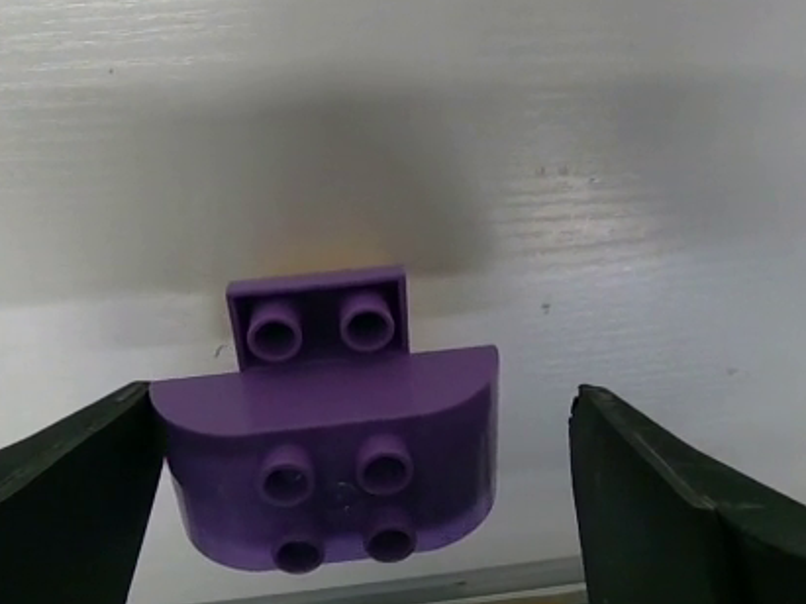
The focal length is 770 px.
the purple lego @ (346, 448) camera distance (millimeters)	127
